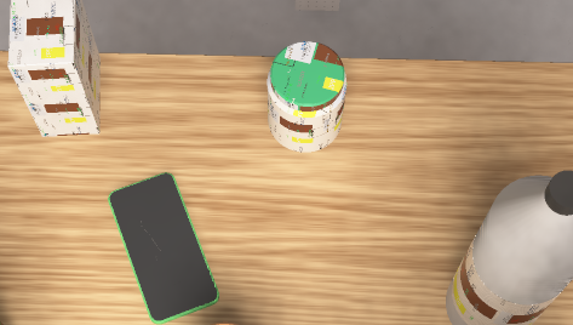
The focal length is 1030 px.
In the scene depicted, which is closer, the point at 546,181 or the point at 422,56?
the point at 546,181

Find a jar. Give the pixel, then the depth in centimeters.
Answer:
(305, 96), 101.9 centimeters

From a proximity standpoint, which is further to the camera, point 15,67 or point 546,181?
point 15,67

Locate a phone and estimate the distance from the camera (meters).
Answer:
[162, 247], 1.062 meters

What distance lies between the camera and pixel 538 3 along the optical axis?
217.2cm

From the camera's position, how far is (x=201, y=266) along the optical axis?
1.054 metres

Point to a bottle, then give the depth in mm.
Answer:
(522,257), 814 mm

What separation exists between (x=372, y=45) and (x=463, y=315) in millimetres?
1198

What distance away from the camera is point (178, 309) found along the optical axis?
3.397 feet

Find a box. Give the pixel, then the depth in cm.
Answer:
(55, 57), 97.8 cm

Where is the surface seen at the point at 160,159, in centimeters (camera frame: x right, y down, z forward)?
(-13.6, -0.3, 111.1)

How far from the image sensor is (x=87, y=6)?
2.160 meters

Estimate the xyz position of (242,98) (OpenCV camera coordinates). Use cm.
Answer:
(-4.8, -7.0, 114.1)

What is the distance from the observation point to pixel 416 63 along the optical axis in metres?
1.160

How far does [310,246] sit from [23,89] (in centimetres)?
33.3

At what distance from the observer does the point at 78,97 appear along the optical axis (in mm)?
1041

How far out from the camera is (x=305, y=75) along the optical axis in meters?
1.028

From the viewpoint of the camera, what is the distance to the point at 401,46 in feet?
6.979

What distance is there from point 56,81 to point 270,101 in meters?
0.215

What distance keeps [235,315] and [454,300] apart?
220 mm
